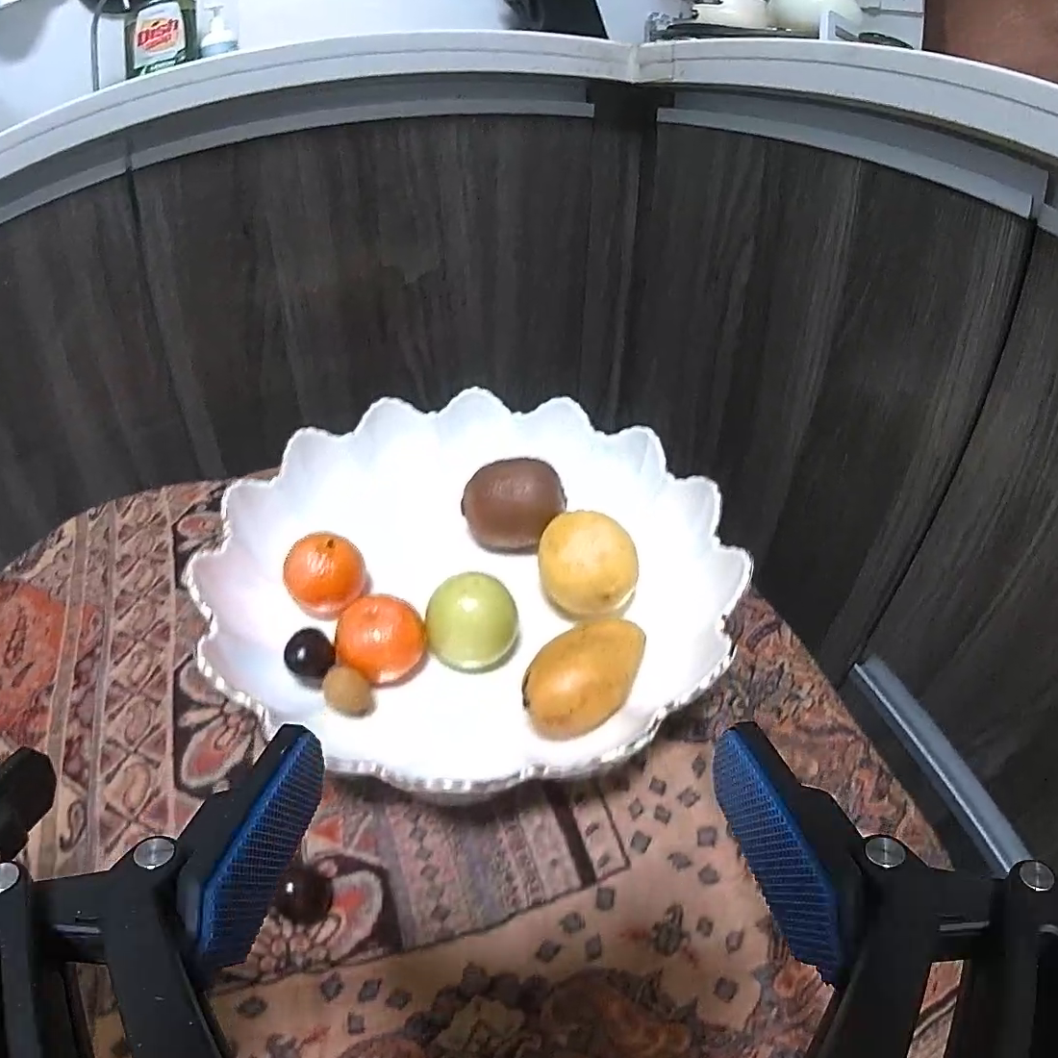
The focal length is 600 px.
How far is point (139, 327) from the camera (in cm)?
39.5
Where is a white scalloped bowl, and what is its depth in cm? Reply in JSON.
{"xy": [471, 445], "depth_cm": 39.3}
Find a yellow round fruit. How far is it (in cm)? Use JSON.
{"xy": [589, 563], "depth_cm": 30.0}
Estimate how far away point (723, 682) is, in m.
0.29
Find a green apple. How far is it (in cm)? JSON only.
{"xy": [471, 620], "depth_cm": 28.3}
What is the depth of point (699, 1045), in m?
0.17
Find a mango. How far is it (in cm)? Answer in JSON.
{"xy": [584, 676], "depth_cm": 24.7}
